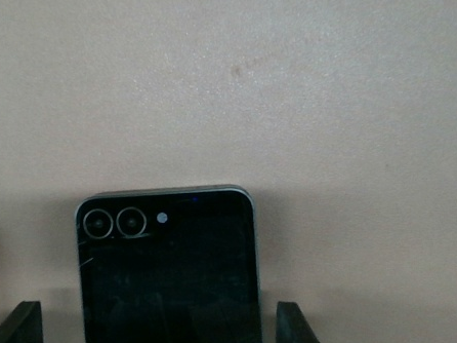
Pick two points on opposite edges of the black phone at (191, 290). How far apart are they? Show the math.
Physical size ≈ 6.9 cm
Endpoints: (82, 297), (258, 287)
Size in the image = sqrt((258 - 82)^2 + (297 - 287)^2) = 176 px
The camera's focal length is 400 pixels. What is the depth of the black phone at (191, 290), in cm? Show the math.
Distance from the camera = focal length * physical size / size in the image = 400 * 6.9 / 176 = 15.7 cm
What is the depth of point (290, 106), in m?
0.164
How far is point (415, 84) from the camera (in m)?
0.161
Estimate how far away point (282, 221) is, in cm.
16.7
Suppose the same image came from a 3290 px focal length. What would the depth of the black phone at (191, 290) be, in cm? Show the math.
Distance from the camera = focal length * physical size / size in the image = 3290 * 6.9 / 176 = 129.0 cm
